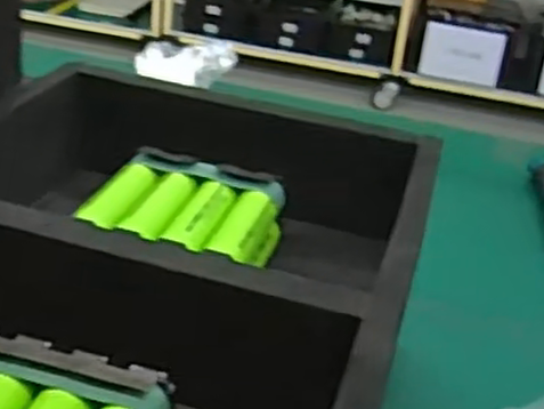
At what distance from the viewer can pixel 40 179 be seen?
74.4cm

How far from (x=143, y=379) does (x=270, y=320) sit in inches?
3.47

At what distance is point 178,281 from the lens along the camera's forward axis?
0.53 metres

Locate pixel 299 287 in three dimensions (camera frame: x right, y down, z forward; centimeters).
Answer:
(1.7, 5.0, 51.1)

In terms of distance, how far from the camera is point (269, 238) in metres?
0.69

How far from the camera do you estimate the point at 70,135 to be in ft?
2.48

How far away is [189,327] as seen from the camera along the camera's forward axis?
53.4 cm

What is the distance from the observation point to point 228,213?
0.64 meters

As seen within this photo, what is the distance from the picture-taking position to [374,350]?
0.44 m

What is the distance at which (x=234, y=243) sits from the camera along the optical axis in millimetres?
603

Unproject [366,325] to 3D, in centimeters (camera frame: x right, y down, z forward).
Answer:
(5.3, 6.7, 46.6)

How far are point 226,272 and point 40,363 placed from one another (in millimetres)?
125

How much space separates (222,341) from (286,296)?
5.6cm

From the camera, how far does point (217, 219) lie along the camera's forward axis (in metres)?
0.63

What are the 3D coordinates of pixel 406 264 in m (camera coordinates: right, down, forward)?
(0.084, 0.037, 0.517)
